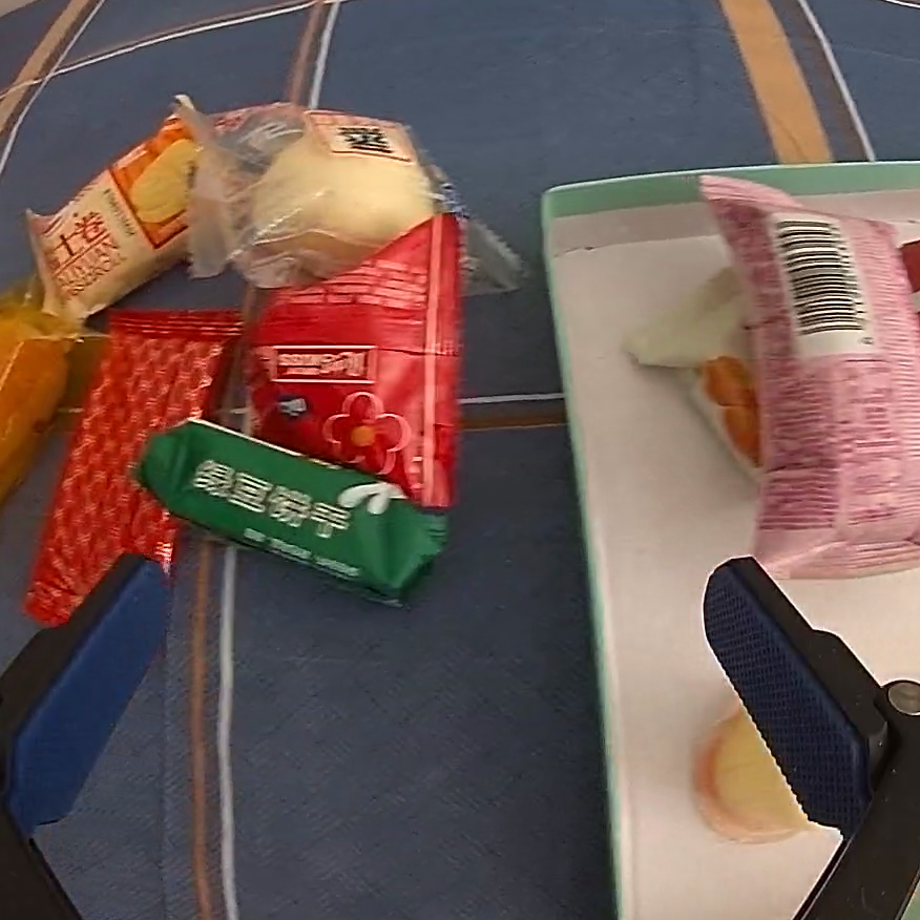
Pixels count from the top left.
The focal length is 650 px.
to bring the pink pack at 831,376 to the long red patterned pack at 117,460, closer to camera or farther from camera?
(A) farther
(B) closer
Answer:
A
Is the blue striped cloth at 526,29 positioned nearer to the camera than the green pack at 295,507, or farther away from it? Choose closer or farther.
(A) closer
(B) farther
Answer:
B
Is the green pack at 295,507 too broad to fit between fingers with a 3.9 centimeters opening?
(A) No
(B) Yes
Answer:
A
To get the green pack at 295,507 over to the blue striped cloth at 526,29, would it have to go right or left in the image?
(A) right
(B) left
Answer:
A
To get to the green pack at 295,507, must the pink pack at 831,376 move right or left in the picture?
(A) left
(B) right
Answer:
A
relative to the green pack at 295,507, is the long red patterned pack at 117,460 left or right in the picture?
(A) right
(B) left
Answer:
B
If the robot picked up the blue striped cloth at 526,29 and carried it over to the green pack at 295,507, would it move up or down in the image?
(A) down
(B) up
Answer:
A
